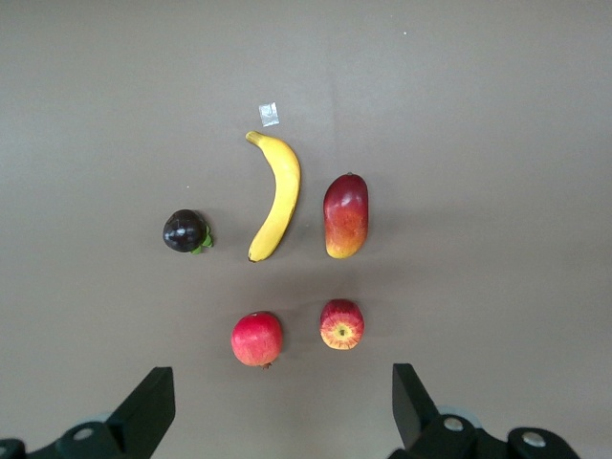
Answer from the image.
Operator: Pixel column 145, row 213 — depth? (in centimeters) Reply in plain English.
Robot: Around 57.2 centimeters.
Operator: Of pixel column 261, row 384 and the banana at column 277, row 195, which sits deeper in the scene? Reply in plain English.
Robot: Pixel column 261, row 384 is deeper.
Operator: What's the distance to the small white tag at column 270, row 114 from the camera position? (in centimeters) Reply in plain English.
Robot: Roughly 53.1 centimeters.
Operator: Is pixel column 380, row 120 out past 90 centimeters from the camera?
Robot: no
